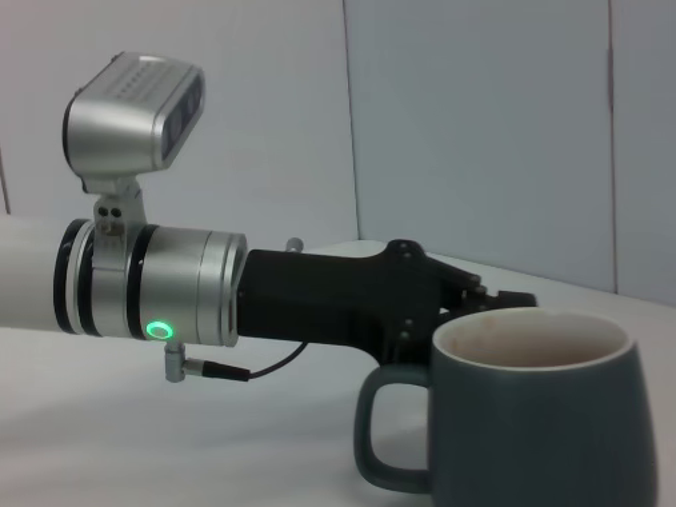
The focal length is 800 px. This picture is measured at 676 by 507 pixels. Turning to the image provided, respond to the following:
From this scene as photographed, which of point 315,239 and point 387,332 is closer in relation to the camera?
point 387,332

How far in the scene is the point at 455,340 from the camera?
358mm

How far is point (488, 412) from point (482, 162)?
512 millimetres

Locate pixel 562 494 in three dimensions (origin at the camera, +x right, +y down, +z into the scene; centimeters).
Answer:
(8.3, 9.0, 30.6)

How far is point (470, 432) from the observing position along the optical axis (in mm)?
318

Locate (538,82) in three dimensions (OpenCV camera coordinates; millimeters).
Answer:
(175, -150, 712)

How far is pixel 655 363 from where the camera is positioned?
526 mm

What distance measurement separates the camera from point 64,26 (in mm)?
796

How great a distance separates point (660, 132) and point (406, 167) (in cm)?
32.9

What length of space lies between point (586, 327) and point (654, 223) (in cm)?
31.9

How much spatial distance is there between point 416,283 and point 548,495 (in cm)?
12.4

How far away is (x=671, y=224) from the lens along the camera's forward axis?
0.626 metres

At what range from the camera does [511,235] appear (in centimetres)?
77.8

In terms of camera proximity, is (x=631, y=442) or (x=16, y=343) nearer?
(x=631, y=442)

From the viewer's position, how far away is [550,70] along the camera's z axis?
0.699 m

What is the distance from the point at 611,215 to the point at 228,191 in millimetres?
425

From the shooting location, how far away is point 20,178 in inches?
31.38

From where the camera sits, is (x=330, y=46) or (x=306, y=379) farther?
(x=330, y=46)

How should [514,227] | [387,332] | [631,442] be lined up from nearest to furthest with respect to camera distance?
[631,442], [387,332], [514,227]

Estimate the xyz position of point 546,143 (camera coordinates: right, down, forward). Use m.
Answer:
(0.183, -0.097, 0.719)

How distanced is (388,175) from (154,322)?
57.5 cm

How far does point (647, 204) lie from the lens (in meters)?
0.641

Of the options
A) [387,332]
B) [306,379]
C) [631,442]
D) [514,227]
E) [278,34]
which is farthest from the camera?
[278,34]
